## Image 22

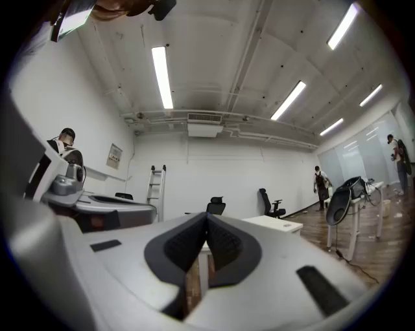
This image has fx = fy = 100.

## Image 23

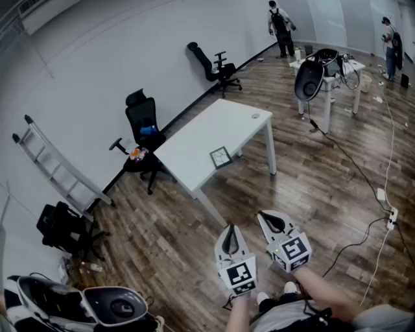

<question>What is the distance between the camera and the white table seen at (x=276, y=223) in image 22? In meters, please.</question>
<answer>0.69 m</answer>
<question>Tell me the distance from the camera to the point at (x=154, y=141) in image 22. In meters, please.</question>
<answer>2.98 m</answer>
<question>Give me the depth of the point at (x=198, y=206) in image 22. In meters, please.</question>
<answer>2.49 m</answer>
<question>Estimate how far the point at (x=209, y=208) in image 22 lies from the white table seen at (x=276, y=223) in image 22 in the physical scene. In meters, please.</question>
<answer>1.62 m</answer>
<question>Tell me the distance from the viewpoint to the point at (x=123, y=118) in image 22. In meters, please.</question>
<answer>2.16 m</answer>
